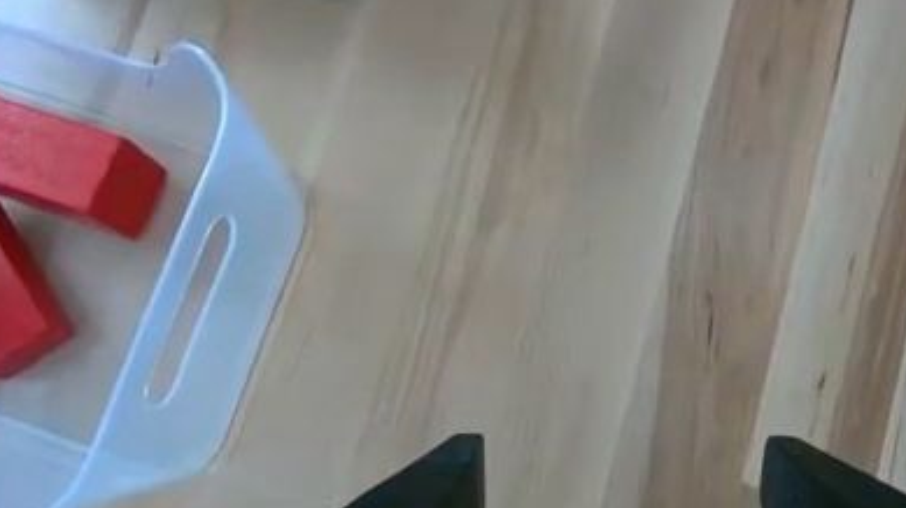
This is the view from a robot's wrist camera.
Q: Scanning the photo from its right edge to its left, does the centre come before or after the red block at (29, 152)? Format: JSON
A: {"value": "before"}
Q: Looking at a transparency of this image from its reverse side, is the red block at (29, 152) to the left or right? Format: JSON
A: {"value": "right"}
